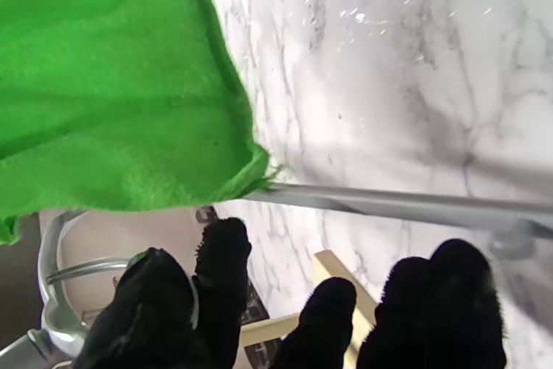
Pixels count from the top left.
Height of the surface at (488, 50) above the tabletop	0 mm
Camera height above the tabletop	138 mm
